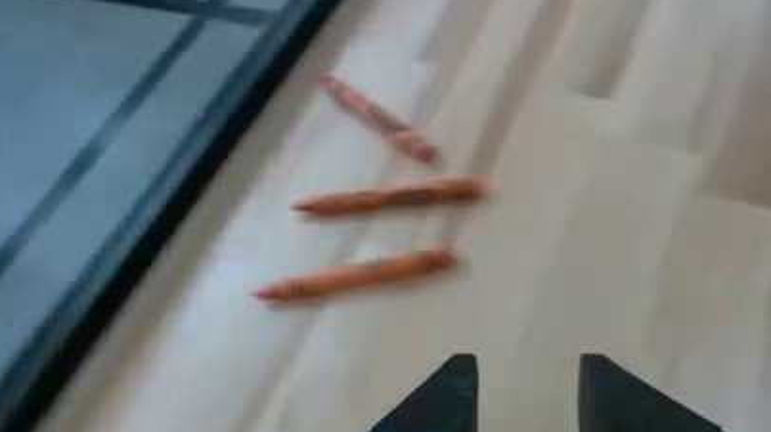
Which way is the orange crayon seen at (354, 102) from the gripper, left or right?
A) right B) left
B

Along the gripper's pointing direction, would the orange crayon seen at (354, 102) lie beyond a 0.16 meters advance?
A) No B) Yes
B

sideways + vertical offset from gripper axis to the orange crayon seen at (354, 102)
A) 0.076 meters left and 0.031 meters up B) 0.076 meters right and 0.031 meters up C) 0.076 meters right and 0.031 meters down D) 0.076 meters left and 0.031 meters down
A

